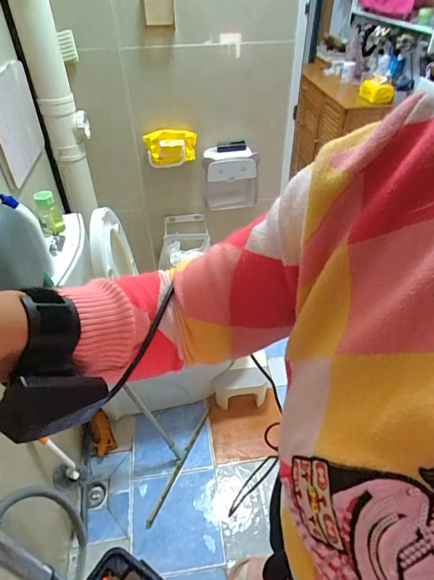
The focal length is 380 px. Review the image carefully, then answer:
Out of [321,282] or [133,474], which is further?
[133,474]

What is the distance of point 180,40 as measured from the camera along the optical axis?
1267 mm

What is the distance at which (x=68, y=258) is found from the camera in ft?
3.615

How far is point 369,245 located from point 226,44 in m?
1.559

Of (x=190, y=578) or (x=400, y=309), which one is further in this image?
(x=190, y=578)

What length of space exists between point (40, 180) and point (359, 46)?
1.862m

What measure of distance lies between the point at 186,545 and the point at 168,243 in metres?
1.048

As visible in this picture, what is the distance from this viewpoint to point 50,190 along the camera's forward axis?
1136 mm

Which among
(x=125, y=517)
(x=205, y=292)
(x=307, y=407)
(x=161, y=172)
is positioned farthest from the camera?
(x=161, y=172)

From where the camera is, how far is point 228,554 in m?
1.161

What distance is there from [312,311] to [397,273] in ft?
0.202

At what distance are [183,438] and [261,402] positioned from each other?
1.081 ft

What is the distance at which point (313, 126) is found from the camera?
7.135 ft

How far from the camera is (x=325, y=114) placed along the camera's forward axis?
217.8 centimetres

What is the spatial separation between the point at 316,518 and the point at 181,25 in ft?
4.484

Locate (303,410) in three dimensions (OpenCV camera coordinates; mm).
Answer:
(59, 82, 261)

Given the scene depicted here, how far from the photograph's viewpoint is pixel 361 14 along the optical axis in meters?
1.965

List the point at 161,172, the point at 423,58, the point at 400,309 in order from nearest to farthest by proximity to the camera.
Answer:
the point at 400,309, the point at 161,172, the point at 423,58

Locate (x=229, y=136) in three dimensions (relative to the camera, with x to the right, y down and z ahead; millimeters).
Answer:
(51, -613, 1525)

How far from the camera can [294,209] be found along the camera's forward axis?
27.5 centimetres

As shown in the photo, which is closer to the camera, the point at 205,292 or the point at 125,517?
the point at 205,292

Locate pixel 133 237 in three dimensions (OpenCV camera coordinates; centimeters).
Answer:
(-36.4, -22.7, 165.3)

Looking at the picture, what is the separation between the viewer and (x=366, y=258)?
23.0 centimetres
